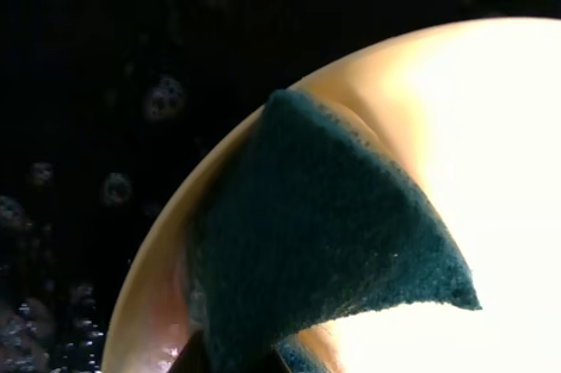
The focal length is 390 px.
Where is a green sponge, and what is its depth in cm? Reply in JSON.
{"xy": [322, 244], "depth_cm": 9.0}
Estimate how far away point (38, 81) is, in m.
0.086
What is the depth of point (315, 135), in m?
0.088
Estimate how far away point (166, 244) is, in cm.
9.5
